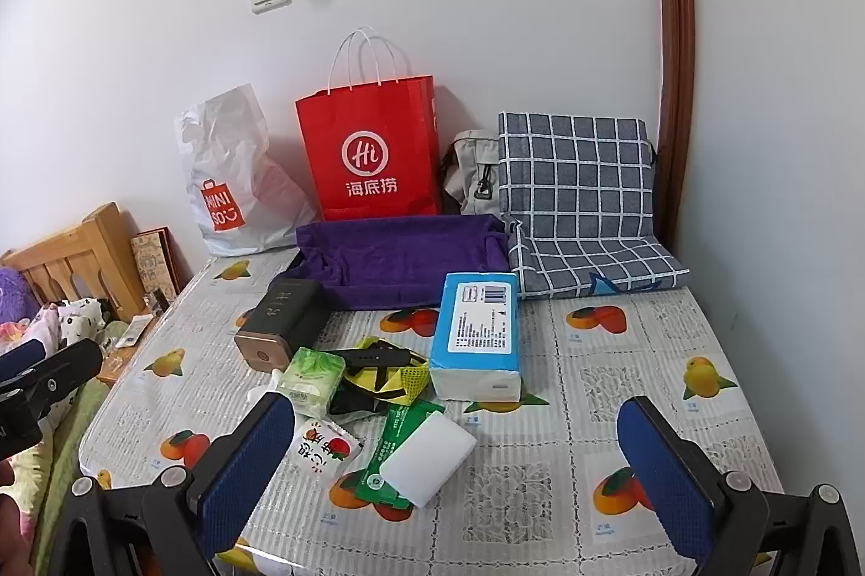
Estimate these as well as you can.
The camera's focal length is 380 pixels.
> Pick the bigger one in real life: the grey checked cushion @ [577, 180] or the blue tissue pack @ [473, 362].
the grey checked cushion
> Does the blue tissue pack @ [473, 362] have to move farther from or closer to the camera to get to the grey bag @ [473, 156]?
farther
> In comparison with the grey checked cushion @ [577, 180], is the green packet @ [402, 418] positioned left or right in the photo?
left
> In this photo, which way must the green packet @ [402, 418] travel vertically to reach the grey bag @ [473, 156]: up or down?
up
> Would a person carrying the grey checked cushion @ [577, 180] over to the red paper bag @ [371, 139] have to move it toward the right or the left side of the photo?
left
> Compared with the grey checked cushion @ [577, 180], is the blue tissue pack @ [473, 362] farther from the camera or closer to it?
closer
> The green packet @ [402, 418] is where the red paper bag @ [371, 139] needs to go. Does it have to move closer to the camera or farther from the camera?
closer
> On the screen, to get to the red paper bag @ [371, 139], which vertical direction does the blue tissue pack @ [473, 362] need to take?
up
